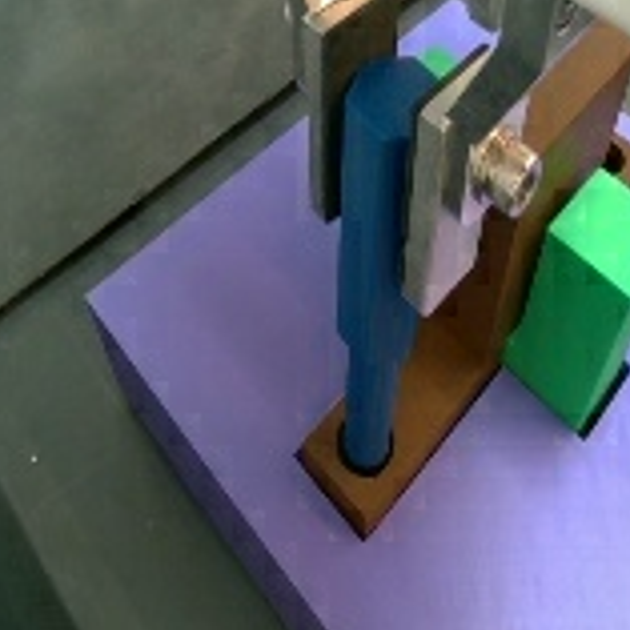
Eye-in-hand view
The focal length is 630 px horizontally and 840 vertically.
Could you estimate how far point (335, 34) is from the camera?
about 13.1 centimeters
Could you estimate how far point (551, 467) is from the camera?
about 20.9 centimeters
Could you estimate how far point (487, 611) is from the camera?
about 18.7 centimeters
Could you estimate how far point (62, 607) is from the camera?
about 24.7 centimeters
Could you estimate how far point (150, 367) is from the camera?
about 23.6 centimeters
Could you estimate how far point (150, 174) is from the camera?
about 35.3 centimeters
